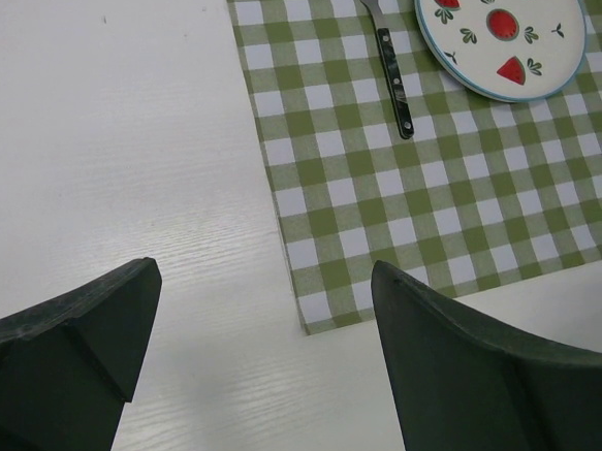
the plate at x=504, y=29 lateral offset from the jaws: Right 0.251 meters
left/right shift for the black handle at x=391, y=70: Right 0.116 meters
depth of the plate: 0.440 meters
